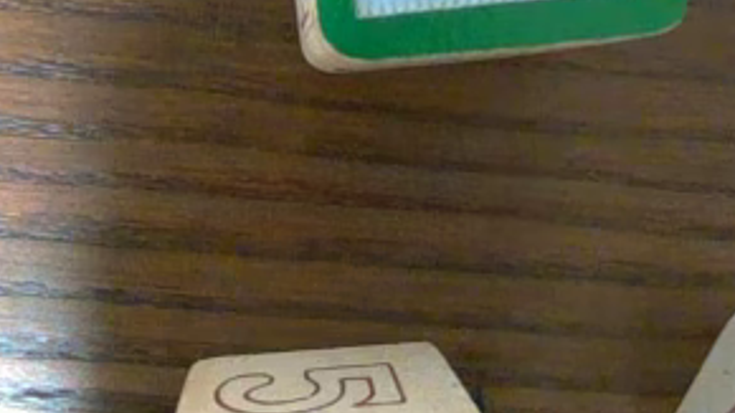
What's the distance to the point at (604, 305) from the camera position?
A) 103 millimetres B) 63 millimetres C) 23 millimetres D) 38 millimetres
A) 103 millimetres
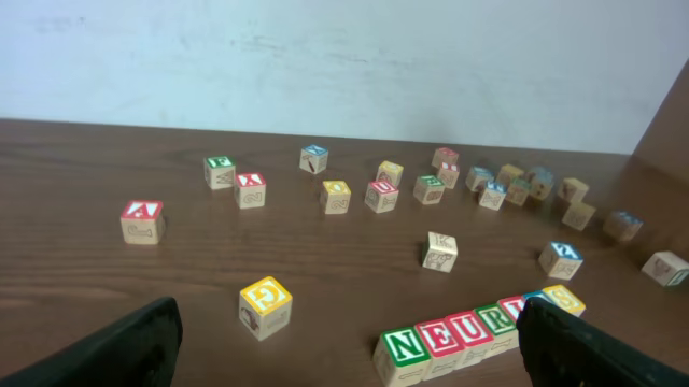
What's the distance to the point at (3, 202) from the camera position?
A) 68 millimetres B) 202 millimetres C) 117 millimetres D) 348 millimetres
D) 348 millimetres
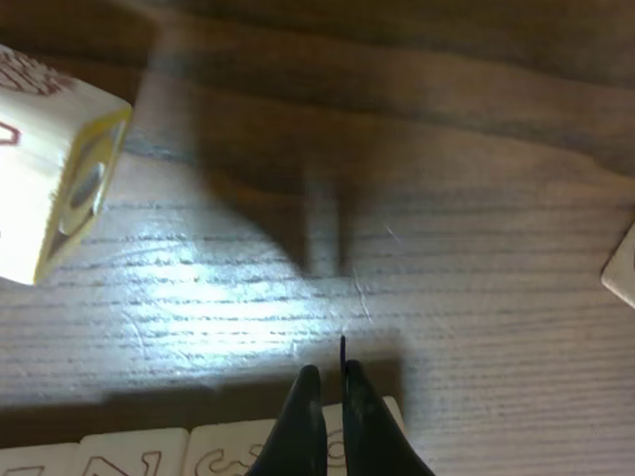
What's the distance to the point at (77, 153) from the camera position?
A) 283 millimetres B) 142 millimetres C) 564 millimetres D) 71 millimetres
D) 71 millimetres
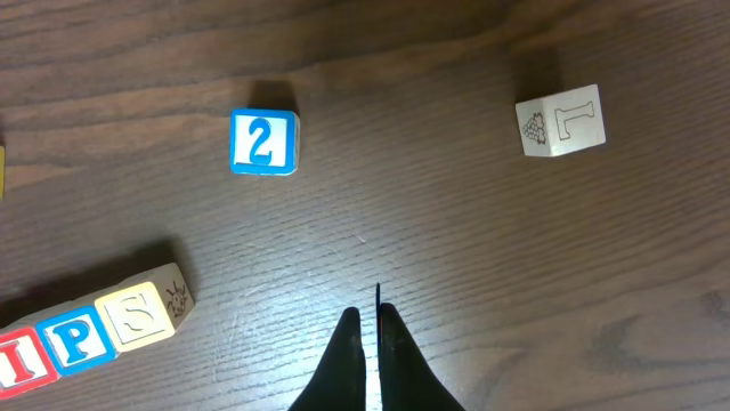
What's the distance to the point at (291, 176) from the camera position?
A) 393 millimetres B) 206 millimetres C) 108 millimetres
B) 206 millimetres
